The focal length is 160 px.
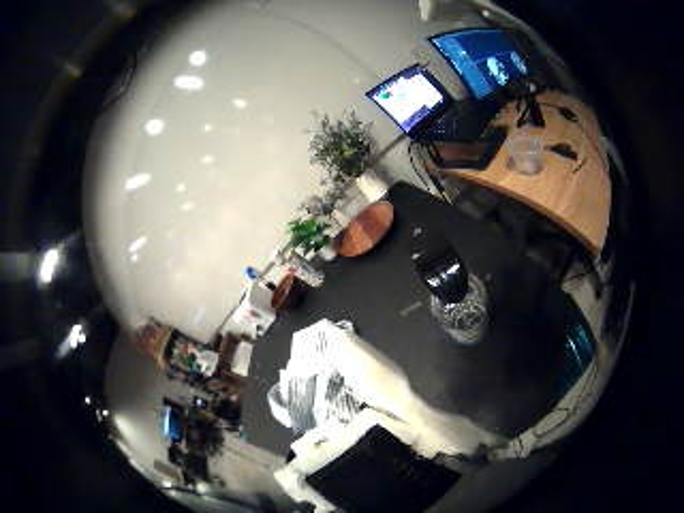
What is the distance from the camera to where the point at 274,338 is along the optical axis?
686 mm

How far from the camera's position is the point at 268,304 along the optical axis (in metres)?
0.844

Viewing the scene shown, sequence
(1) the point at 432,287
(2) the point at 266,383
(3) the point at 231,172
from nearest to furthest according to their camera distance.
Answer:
(1) the point at 432,287 < (2) the point at 266,383 < (3) the point at 231,172

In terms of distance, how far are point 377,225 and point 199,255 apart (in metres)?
1.149

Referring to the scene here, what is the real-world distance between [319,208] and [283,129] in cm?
40.5

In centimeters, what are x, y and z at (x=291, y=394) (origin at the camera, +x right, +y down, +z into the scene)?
(-11.3, 33.3, 29.4)

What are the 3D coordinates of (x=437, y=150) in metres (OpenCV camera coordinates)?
(0.390, -0.411, 0.518)

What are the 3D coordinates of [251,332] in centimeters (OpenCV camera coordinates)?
(-90.6, 81.4, 143.3)

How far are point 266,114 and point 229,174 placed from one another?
34.1 centimetres

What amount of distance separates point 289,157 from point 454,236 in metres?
0.727

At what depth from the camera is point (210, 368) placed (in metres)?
0.988

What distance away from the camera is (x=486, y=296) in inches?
5.17

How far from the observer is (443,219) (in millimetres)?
394

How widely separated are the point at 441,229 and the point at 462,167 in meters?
0.293

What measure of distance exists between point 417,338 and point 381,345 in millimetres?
85

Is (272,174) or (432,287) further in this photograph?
(272,174)

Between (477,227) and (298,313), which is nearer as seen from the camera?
(477,227)

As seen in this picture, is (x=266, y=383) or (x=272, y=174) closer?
(x=266, y=383)

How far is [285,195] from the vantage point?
76.7 centimetres

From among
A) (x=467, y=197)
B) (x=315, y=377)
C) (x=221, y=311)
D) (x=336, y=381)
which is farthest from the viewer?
(x=221, y=311)

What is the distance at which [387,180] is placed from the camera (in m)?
0.756

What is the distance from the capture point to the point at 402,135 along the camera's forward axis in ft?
2.061

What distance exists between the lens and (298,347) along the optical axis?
1.295 ft
